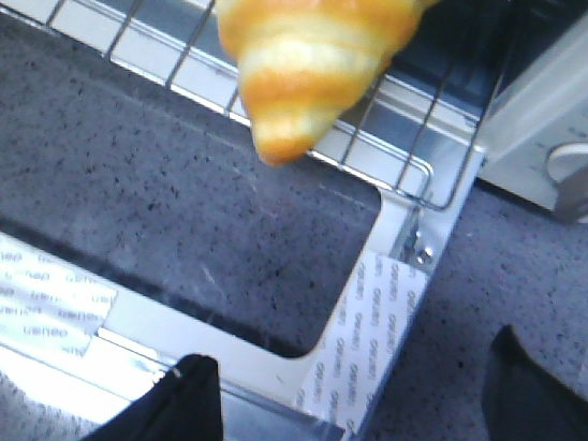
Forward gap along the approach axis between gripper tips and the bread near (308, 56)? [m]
0.076 meters
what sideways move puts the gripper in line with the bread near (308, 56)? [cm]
left 1.3 centimeters
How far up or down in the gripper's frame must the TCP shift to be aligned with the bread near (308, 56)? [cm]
up 6.8 centimeters
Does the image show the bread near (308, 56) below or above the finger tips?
above
